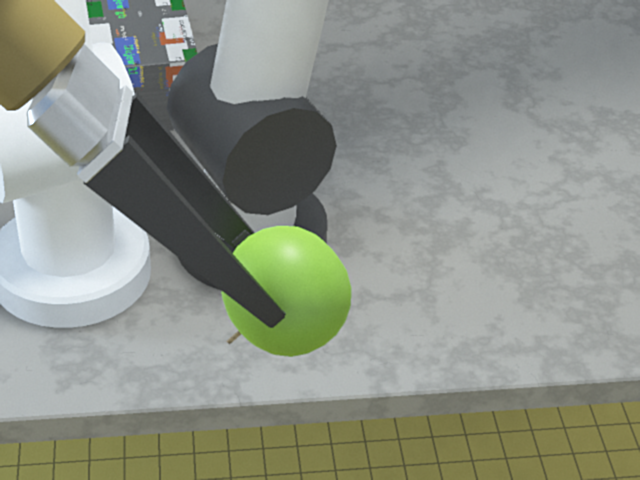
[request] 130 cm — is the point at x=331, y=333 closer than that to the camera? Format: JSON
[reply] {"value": true}
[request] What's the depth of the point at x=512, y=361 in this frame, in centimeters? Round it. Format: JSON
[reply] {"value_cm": 110}
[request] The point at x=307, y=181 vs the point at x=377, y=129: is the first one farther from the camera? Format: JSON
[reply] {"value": false}
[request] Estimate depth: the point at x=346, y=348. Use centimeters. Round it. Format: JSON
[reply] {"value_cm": 111}
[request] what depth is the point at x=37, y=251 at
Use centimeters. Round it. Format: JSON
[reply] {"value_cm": 110}
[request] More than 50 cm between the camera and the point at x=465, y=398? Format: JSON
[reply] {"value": true}
